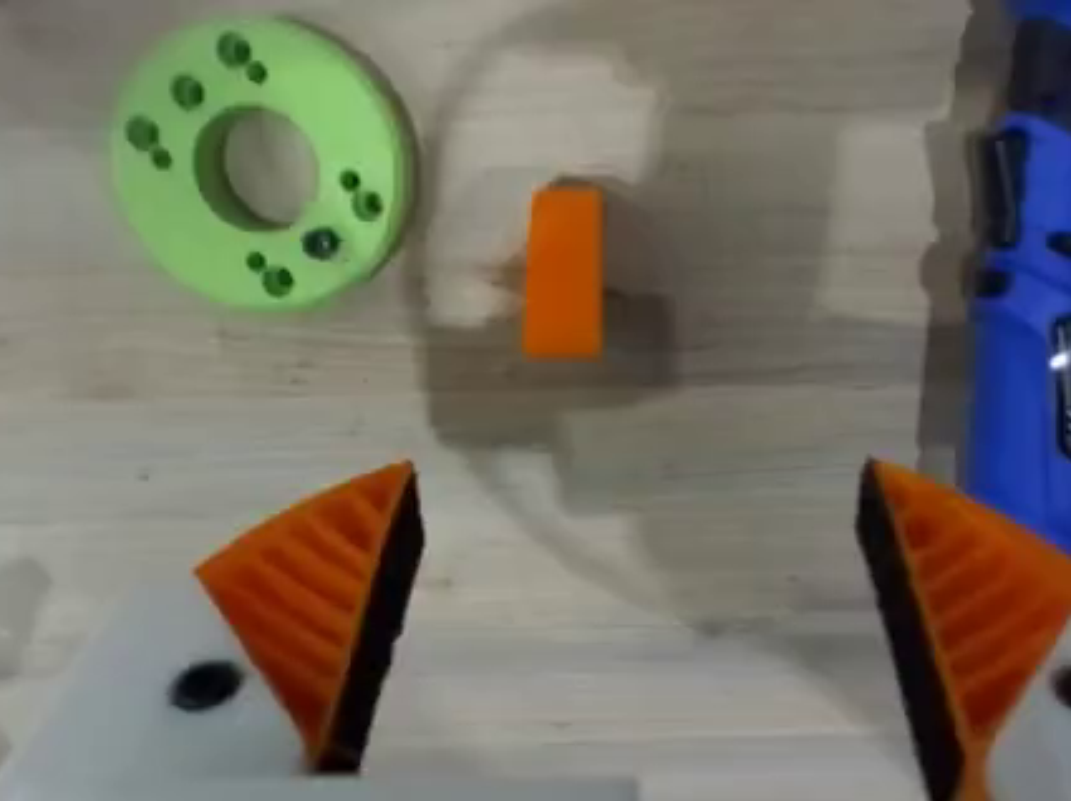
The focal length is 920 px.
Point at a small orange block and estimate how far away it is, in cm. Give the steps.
Location: (565, 270)
Endpoints: (525, 269), (603, 269)
Size in pixels = 603 - 525 = 78 px
Physical size ~ 2.0 cm
Depth = focal length * physical size / size in pixels = 920 * 2.0 / 78 = 23.6 cm
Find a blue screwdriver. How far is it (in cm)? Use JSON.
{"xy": [1059, 280], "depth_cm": 27.7}
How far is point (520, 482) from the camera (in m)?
0.334
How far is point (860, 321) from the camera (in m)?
0.319
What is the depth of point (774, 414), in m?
0.328
